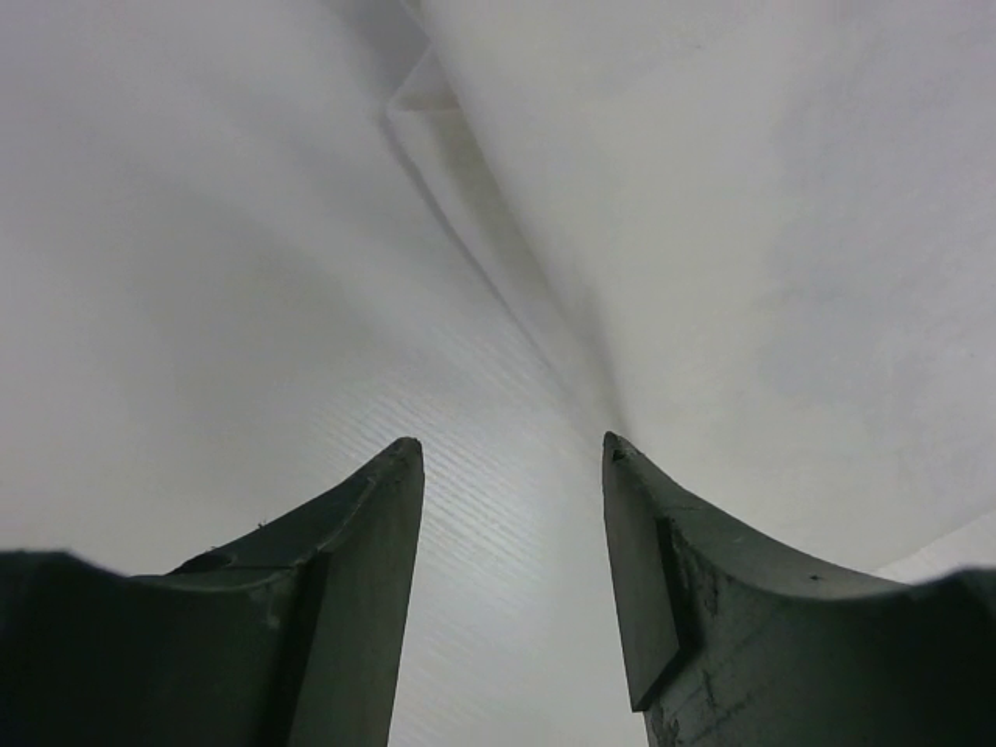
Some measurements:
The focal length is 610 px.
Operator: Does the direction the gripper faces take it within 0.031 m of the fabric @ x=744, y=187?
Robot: No.
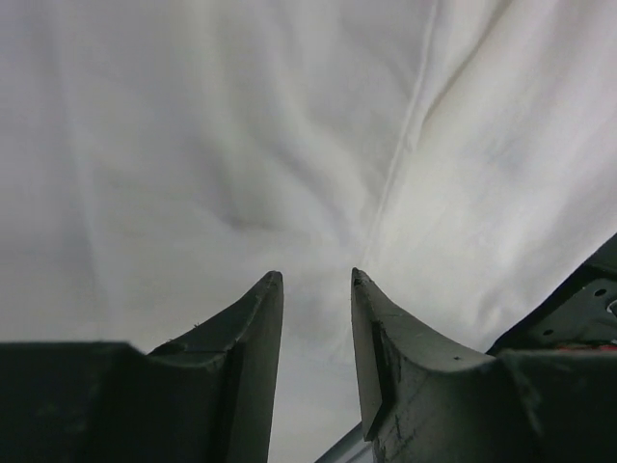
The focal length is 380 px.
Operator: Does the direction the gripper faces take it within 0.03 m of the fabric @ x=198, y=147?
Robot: No.
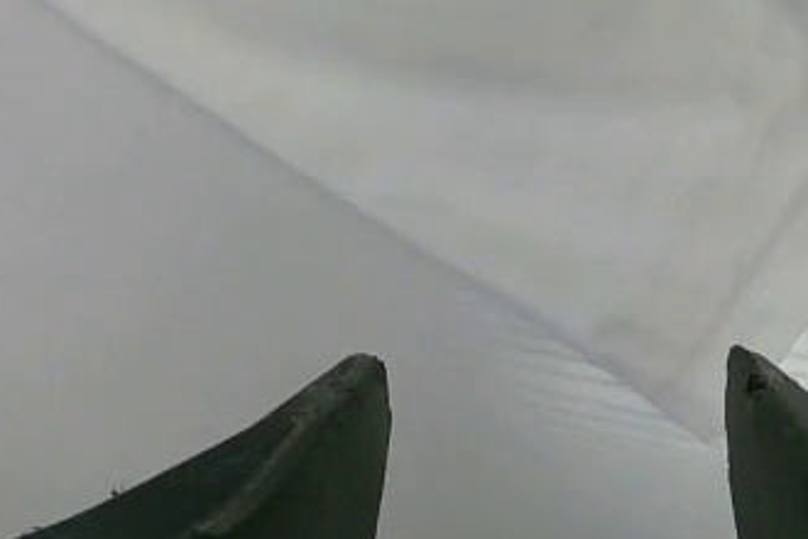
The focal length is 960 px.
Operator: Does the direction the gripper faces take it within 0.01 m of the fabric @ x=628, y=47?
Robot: No.
